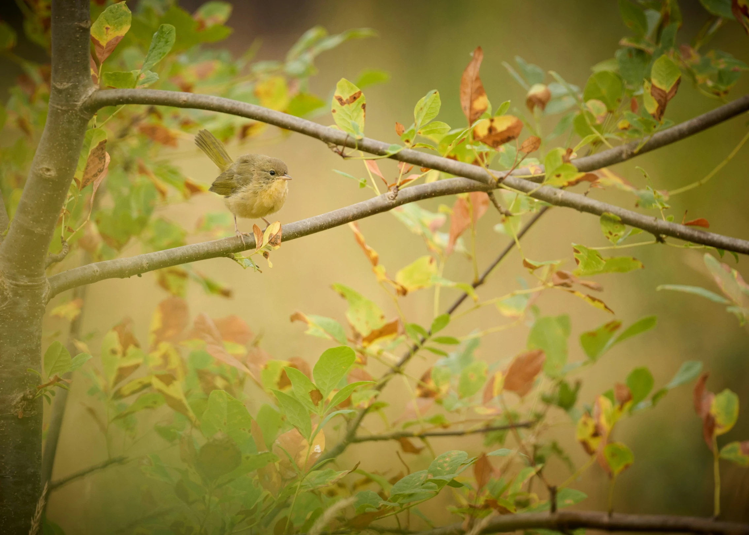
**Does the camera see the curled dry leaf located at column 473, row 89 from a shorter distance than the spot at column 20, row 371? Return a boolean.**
False

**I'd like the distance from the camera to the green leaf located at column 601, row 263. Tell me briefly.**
That's 0.446 m.

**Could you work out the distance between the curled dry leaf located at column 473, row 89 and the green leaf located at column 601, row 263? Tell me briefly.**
roughly 0.189 m

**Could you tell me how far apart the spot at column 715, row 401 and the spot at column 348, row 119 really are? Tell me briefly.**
Approximately 0.418 m.

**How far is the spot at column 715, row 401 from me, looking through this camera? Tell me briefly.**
It's 0.496 m away.

